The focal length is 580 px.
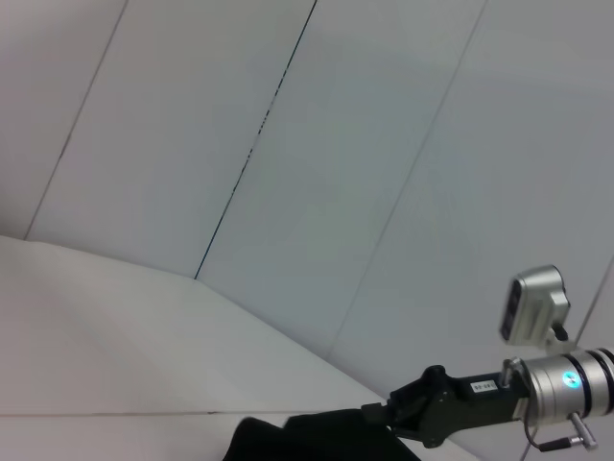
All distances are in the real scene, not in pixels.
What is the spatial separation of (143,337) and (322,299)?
0.462 meters

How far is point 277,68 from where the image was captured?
1336 mm

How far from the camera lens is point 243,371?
815 mm

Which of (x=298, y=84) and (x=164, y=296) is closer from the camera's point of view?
(x=164, y=296)

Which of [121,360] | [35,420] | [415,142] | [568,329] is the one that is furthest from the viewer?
[415,142]

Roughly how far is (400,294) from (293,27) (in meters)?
0.671

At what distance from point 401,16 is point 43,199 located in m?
0.787

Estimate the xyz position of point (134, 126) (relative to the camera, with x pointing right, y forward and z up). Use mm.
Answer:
(-318, 1130, 207)

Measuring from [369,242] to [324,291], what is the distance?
0.133 m

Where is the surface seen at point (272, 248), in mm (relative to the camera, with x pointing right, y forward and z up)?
(-58, 1246, -31)

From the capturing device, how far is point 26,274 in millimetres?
807

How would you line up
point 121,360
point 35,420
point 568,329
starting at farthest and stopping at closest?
1. point 568,329
2. point 121,360
3. point 35,420

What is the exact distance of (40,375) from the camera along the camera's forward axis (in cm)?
53.6

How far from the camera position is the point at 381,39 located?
1229mm

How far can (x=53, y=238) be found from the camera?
1.070m

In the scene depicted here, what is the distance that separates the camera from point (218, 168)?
129.0cm

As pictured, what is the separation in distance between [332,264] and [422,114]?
341 millimetres

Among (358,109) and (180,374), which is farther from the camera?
(358,109)

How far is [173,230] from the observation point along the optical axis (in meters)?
1.249

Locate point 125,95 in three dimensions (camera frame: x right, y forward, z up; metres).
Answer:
(-0.327, 1.102, 0.259)

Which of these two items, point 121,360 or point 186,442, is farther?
point 121,360

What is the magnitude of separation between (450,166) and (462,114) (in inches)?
3.99

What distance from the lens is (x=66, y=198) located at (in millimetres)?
1071
